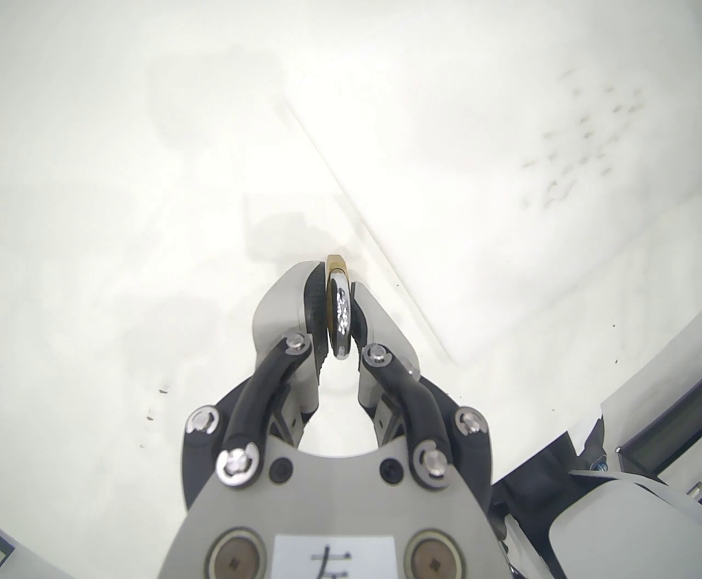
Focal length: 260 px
depth of the white label seen at (333, 557)
(in cm) Leave out the unit. 5
Which of point (431, 141) and point (142, 473) is at the greater distance from the camera? point (142, 473)
Tell me how far into the scene point (505, 28) sits, measured from the camera. (in cm) Leave out the unit. 14
